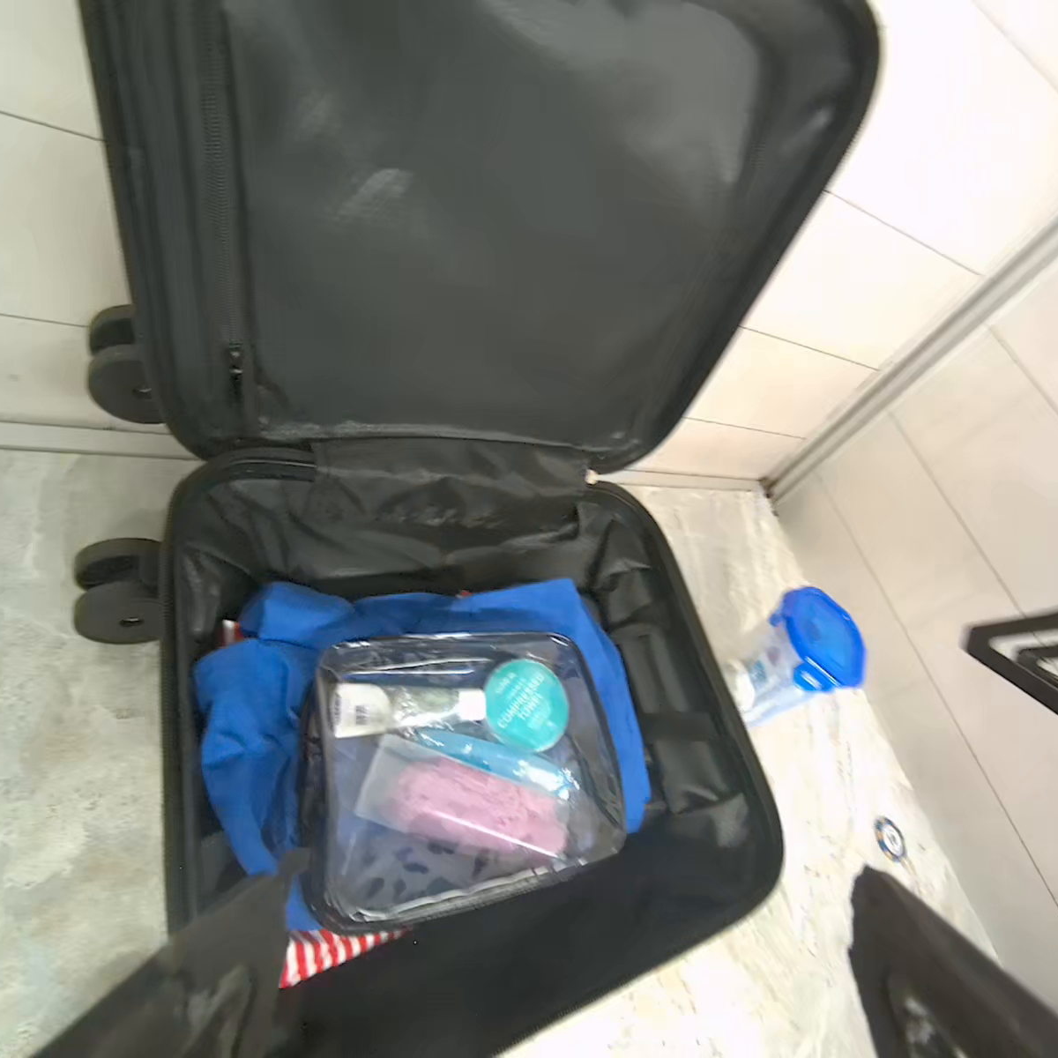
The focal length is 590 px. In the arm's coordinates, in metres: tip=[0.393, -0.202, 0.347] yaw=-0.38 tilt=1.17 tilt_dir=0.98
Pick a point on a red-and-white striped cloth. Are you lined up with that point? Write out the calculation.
Red-and-white striped cloth: at (316, 949)
Going straight down, the gripper lands at: (286, 1006)
Error right in the image ≈ 0.001 m
Error up in the image ≈ 0.019 m
Image right, in the arm's axes = (cos(yaw), sin(yaw)) = (cos(-0.38), sin(-0.38)) = (0.929, -0.371)
Image up, in the arm's axes = (-sin(yaw), cos(yaw)) = (0.371, 0.929)
Move = error right * image right + error up * image up = 0.001 * (0.929, -0.371) + 0.019 * (0.371, 0.929) = (0.008, 0.017) m
Target = tip + move = (0.393, -0.202) + (0.008, 0.017) = (0.401, -0.185) m
Length of the move = sqrt(0.008^2 + 0.017^2) = 0.019 m
Lined up (within 0.02 m)? 0.019 < 0.02, so yes
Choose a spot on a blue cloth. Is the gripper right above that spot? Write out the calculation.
Blue cloth: at (252, 677)
Going straight down, the gripper lands at: (286, 1006)
Error right in the image ≈ -0.064 m
Error up in the image ≈ 0.133 m
Image right, in the arm's axes = (cos(yaw), sin(yaw)) = (cos(-0.38), sin(-0.38)) = (0.929, -0.371)
Image up, in the arm's axes = (-sin(yaw), cos(yaw)) = (0.371, 0.929)
Move = error right * image right + error up * image up = -0.064 * (0.929, -0.371) + 0.133 * (0.371, 0.929) = (-0.010, 0.147) m
Target = tip + move = (0.393, -0.202) + (-0.010, 0.147) = (0.383, -0.055) m
Length of the move = sqrt((-0.010)^2 + 0.147^2) = 0.147 m
Lined up (within 0.02 m)? 0.147 >= 0.02, so no
